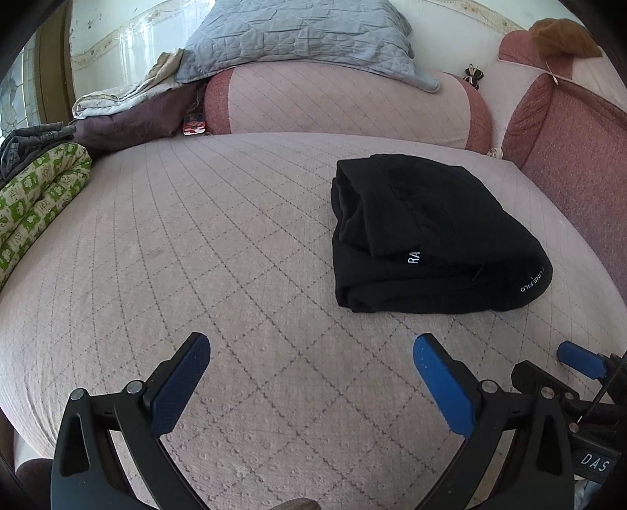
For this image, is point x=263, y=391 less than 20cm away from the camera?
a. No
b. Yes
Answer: b.
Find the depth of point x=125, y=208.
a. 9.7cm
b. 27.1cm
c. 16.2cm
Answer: b.
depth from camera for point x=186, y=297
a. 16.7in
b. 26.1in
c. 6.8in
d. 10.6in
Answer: c.
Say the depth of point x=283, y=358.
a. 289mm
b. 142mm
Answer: b.
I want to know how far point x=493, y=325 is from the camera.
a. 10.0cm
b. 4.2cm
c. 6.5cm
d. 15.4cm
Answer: d.
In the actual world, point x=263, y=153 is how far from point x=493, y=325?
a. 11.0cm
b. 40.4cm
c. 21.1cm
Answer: b.
